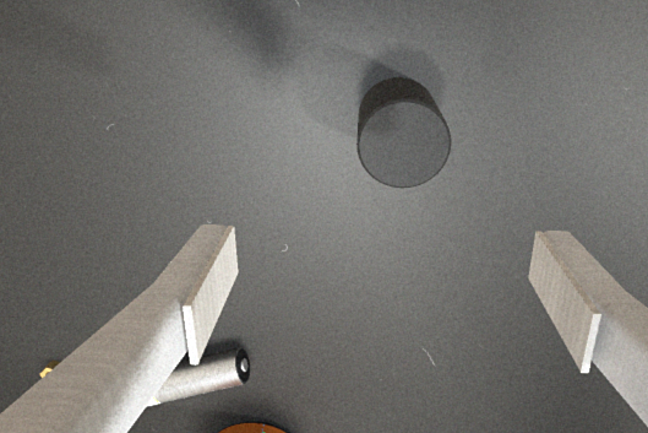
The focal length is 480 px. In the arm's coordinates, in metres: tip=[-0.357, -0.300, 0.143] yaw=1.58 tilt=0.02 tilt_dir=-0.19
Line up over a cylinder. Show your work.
Cylinder: pixel (402, 134)
Where the gripper would land: (378, 164)
Gap right in the picture: about 0.009 m
Gap up in the picture: about 0.014 m
Picture right, in the arm's axes = (cos(yaw), sin(yaw)) = (cos(1.58), sin(1.58)) = (-0.009, 1.000)
Picture up, in the arm's axes = (-sin(yaw), cos(yaw)) = (-1.000, -0.009)
Move = gap right * picture right + gap up * picture up = 0.009 * (-0.009, 1.000) + 0.014 * (-1.000, -0.009) = (-0.014, 0.009) m
New position = tip + move = (-0.357, -0.300) + (-0.014, 0.009) = (-0.371, -0.291) m
Length of the move = sqrt((-0.014)^2 + 0.009^2) = 0.017 m
Already lined up (within 0.02 m)? 0.017 < 0.02, so yes
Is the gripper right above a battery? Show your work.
Battery: pixel (205, 375)
Where the gripper would land: (378, 164)
Gap right in the picture: about -0.097 m
Gap up in the picture: about -0.145 m
Picture right, in the arm's axes = (cos(yaw), sin(yaw)) = (cos(1.58), sin(1.58)) = (-0.009, 1.000)
Picture up, in the arm's axes = (-sin(yaw), cos(yaw)) = (-1.000, -0.009)
Move = gap right * picture right + gap up * picture up = -0.097 * (-0.009, 1.000) + (-0.145) * (-1.000, -0.009) = (0.146, -0.096) m
New position = tip + move = (-0.357, -0.300) + (0.146, -0.096) = (-0.211, -0.396) m
Length of the move = sqrt(0.146^2 + (-0.096)^2) = 0.175 m
Lined up (within 0.02 m)? 0.175 >= 0.02, so no
